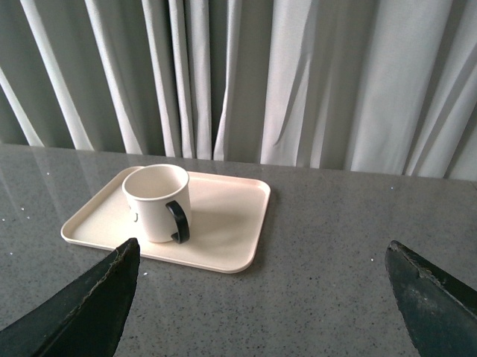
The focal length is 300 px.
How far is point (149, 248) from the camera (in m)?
0.43
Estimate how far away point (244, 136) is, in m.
0.64
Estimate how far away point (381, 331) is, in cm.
32.3
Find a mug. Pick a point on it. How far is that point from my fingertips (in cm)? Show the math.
Where the fingertips would meet: at (262, 248), depth ≈ 10.0 cm
Mug: at (156, 189), depth ≈ 46.2 cm
Ahead = object depth - fingertip depth = 46.2 - 10.0 = 36.2 cm
Right of the fingertips ≈ -13.5 cm
Down from the fingertips ≈ -1.1 cm
Total distance = sqrt(ahead^2 + right^2 + down^2) = sqrt(36.2^2 + (-13.5)^2 + (-1.1)^2) = 38.7 cm
